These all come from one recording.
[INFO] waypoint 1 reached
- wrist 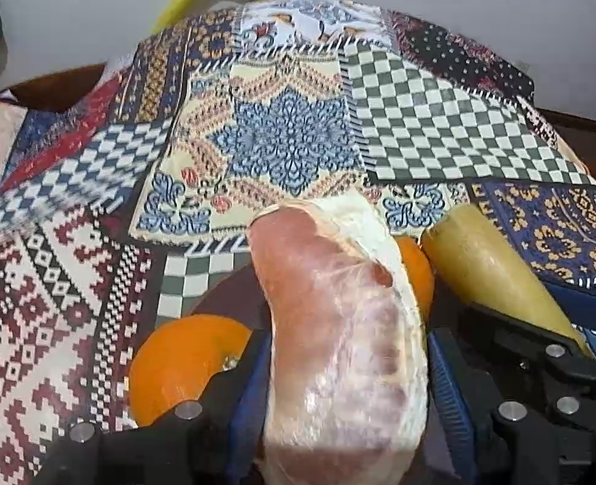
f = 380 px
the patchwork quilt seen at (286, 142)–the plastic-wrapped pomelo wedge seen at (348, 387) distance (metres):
0.25
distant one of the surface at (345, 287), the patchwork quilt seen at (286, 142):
patchwork quilt seen at (286, 142)
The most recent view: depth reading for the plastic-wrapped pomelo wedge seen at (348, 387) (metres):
0.10
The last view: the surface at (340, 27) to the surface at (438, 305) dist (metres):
0.37
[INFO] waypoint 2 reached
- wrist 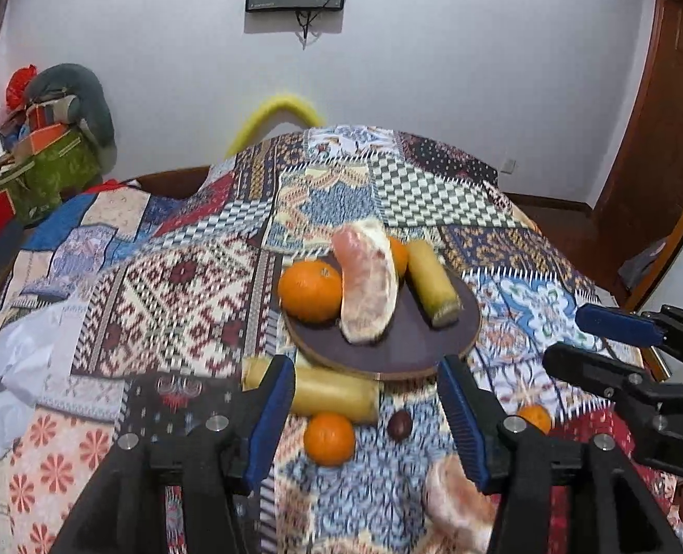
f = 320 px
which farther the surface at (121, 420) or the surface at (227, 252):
surface at (227, 252)
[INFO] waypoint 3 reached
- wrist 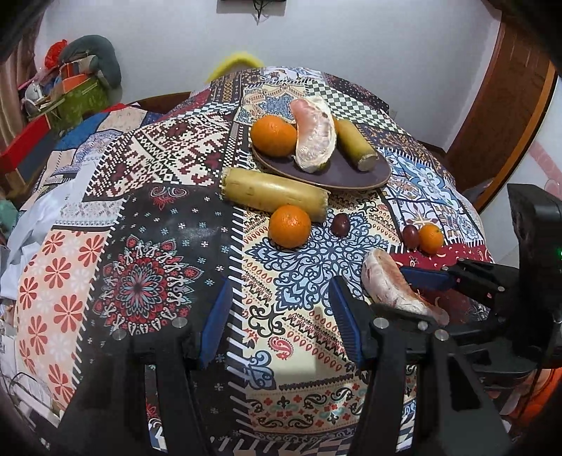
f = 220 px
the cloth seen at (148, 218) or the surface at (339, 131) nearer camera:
cloth seen at (148, 218)
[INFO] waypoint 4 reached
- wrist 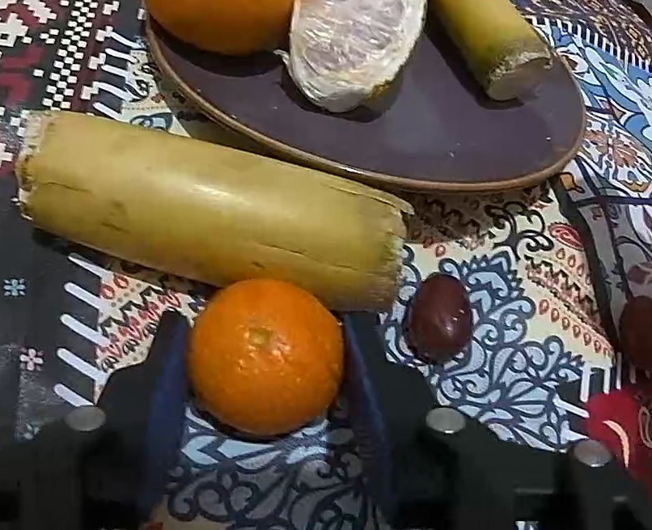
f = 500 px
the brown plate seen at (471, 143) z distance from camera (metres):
0.18
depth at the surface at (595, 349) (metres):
0.15
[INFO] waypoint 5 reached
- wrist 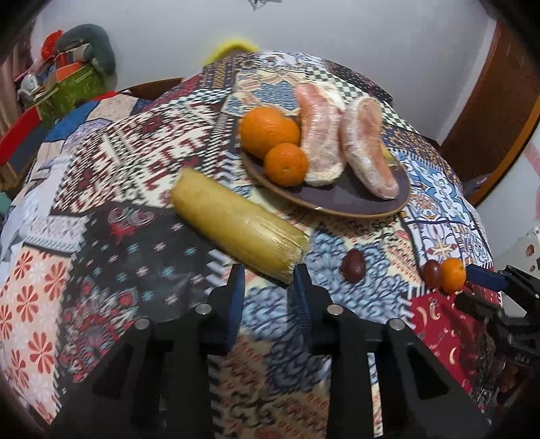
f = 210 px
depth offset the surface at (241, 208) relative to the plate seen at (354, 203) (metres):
-0.05
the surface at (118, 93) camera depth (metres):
0.58
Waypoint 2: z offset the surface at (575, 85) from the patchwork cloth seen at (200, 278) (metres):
0.89
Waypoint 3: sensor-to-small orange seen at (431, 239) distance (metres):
0.19
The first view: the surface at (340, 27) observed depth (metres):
0.41
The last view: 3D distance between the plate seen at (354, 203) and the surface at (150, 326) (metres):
0.18
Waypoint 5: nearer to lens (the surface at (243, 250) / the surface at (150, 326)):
surface at (150, 326)
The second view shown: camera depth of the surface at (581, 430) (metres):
0.20
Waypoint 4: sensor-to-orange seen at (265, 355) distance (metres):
0.10
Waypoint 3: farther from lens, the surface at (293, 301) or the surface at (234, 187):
surface at (234, 187)
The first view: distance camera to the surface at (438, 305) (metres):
0.19
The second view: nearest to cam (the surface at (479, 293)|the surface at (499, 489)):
surface at (499, 489)
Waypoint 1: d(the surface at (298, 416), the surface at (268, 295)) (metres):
0.04
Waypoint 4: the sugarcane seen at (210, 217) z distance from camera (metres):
0.12
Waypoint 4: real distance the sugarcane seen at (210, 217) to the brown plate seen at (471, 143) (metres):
0.11
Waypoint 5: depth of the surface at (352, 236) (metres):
0.17
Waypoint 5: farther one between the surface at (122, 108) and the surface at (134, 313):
surface at (122, 108)
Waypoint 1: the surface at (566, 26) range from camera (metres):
1.12
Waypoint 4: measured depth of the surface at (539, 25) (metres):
0.25
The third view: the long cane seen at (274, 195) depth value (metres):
0.20
